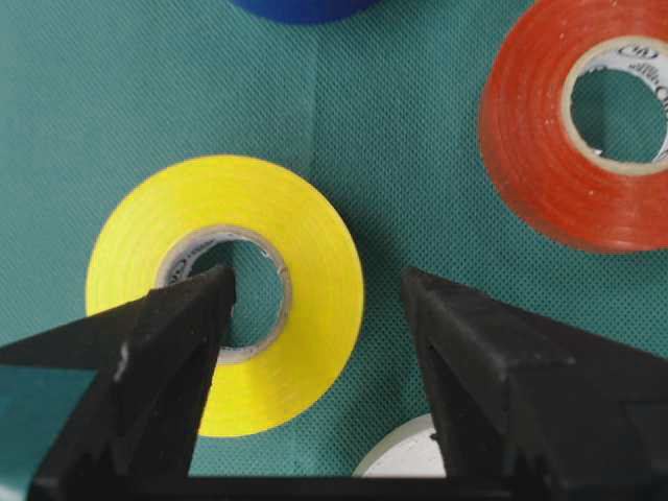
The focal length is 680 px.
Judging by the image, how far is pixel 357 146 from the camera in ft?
0.646

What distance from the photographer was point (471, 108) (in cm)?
19.5

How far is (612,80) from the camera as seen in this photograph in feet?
0.629

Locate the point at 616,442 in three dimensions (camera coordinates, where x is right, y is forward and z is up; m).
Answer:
(0.033, 0.079, -0.021)

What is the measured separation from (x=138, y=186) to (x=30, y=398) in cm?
12.8

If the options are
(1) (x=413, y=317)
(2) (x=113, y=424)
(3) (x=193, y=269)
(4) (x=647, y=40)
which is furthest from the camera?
(3) (x=193, y=269)

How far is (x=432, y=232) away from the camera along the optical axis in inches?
7.60

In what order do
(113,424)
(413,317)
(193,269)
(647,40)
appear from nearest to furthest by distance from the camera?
1. (113,424)
2. (413,317)
3. (647,40)
4. (193,269)

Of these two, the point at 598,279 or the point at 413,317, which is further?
the point at 598,279

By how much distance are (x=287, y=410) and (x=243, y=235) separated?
0.047m

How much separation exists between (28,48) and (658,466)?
0.663 ft

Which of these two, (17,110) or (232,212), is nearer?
(232,212)

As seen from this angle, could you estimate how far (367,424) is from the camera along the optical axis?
0.190 meters

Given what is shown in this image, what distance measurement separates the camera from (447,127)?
0.195 metres

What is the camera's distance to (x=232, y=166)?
0.180m

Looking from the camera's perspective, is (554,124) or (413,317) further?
(554,124)

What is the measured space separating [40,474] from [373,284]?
0.125m

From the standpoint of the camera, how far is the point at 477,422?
0.122 meters

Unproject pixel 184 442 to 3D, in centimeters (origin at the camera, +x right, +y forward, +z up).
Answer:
(-2.6, 12.1, -3.2)

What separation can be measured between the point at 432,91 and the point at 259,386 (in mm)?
97

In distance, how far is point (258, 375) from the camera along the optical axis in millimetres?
175

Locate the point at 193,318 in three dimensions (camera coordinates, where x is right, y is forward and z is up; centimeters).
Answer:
(-2.4, 12.1, -1.0)

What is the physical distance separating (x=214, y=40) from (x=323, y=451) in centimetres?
12.4
